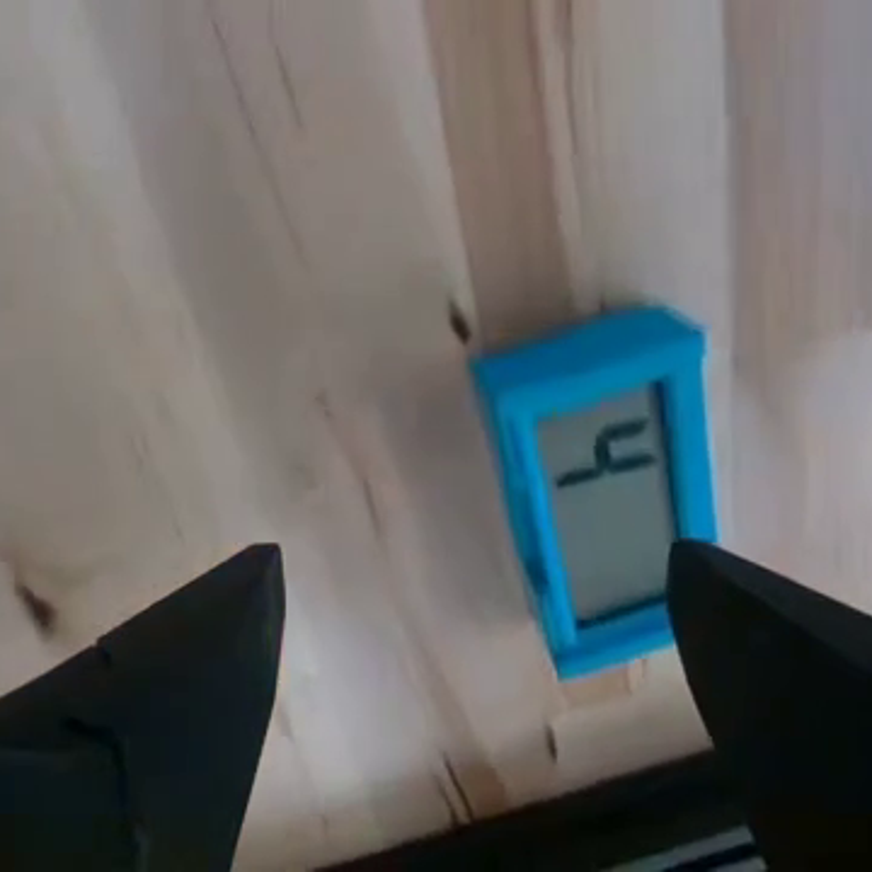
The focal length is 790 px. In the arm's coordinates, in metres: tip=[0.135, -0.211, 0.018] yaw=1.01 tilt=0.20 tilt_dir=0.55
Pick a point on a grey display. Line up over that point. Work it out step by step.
Grey display: pixel (604, 439)
Spot straight below the gripper: (446, 460)
Offset right in the picture ≈ 0.024 m
Offset up in the picture ≈ 0.007 m
Picture right, in the arm's axes = (cos(yaw), sin(yaw)) = (cos(1.01), sin(1.01)) = (0.532, 0.847)
Picture up, in the arm's axes = (-sin(yaw), cos(yaw)) = (-0.847, 0.532)
Move = offset right · picture right + offset up · picture up = 0.024 · (0.532, 0.847) + 0.007 · (-0.847, 0.532) = (0.007, 0.024) m
Goal = tip + move = (0.135, -0.211) + (0.007, 0.024) = (0.142, -0.187) m
Length of the move = √(0.007² + 0.024²) = 0.025 m
Lined up before the move (within 0.02 m)? 0.025 ≥ 0.02, so no
